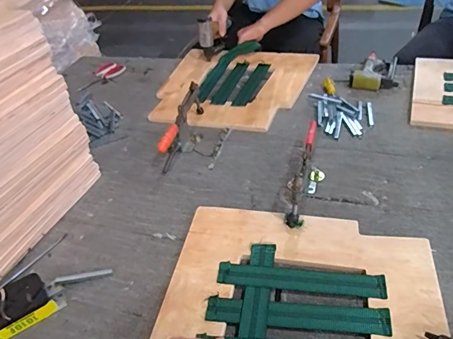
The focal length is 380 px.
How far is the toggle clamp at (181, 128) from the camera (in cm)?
101.7
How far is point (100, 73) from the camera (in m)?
1.356
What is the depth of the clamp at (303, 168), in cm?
84.1
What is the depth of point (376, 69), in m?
1.190
